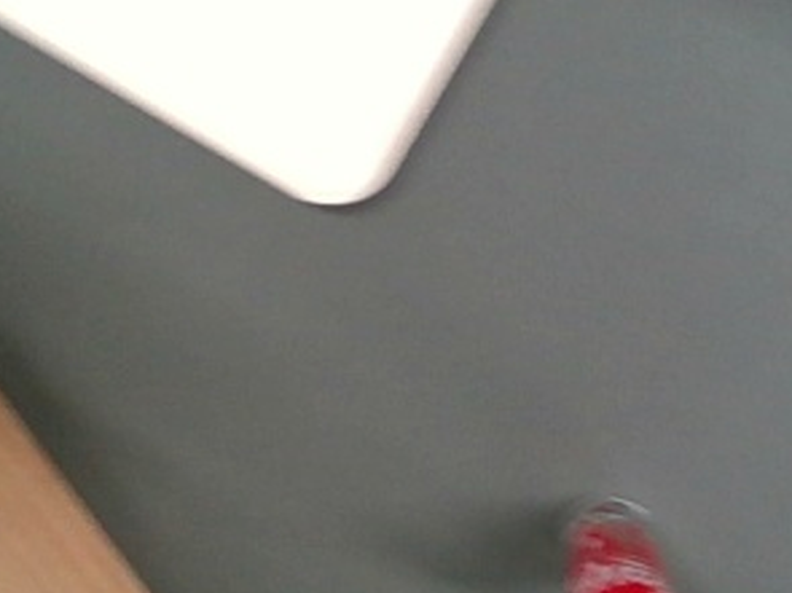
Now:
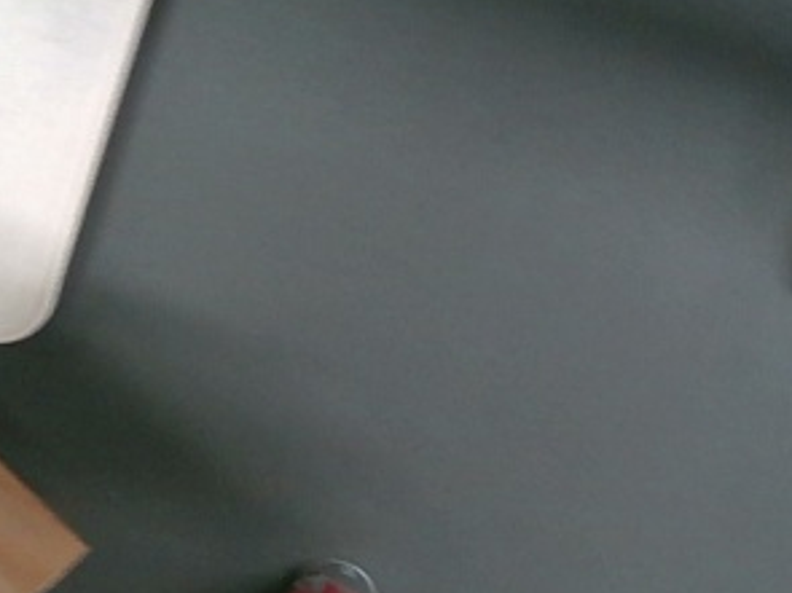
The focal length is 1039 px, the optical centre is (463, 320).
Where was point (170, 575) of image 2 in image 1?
[444, 483]
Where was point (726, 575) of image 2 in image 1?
out of view
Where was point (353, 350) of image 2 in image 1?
[696, 281]
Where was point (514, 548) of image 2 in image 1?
out of view
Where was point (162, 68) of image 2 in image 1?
out of view
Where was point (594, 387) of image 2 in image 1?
out of view
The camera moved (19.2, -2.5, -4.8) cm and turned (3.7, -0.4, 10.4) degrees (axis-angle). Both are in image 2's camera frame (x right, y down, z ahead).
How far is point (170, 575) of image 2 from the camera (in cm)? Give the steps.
Match in image 1: (444, 483)
Lens distortion: small
With the camera's turn undone = (444, 483) rotated by (-3.7, 0.4, -10.4) degrees = (487, 552)
Disparity in x = 487 − 170 = 317 px
Pixels from centre = 487 − 463 = 24 px
Depth = (focal length × move right − pixels from centre × move ahead) / disparity = (1039 × 19.2 − 24 × (-4.8)) / 317 = (19948.8 − (-115.2)) / 317 = 20064 / 317 = 63.3 cm
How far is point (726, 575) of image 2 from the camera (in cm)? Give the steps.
Match in image 1: out of view, so can't triangulate
Estimated depth ≈ 62.7 cm
